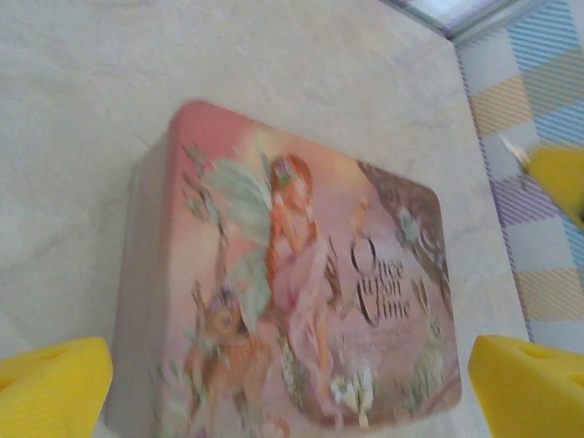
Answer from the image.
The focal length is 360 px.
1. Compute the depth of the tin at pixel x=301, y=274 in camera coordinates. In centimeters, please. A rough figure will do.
Close to 20 cm.
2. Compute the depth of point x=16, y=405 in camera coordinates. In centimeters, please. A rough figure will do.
Close to 6 cm.
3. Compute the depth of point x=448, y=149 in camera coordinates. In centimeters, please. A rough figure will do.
Close to 55 cm.
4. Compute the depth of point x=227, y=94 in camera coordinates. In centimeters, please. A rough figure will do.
Close to 31 cm.
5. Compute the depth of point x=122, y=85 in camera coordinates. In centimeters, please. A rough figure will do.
Close to 25 cm.
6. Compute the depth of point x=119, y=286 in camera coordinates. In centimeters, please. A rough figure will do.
Close to 22 cm.
